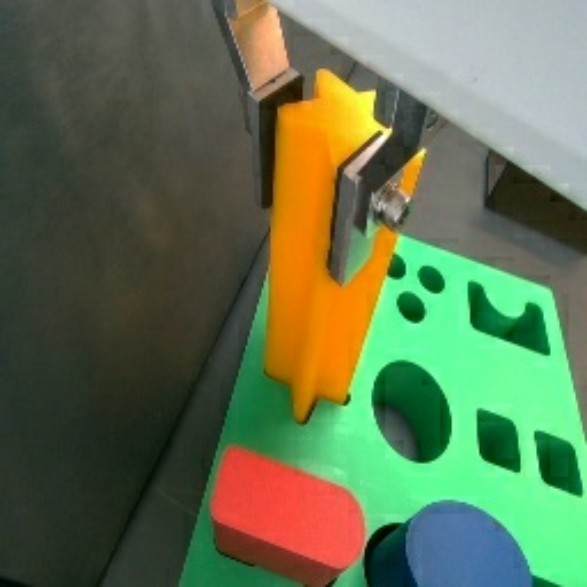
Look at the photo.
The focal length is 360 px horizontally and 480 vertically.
I'm wondering how far the surface at (x=74, y=257) is from the surface at (x=356, y=441). Tell me briefly. Answer: Roughly 181 millimetres.
I'm wondering how far the surface at (x=425, y=457) is from the surface at (x=218, y=390). Tell me briefly. Answer: Roughly 154 millimetres.
I'm wondering how far the surface at (x=189, y=535) is from the surface at (x=409, y=544). Tell me briefly. Answer: Roughly 143 millimetres.
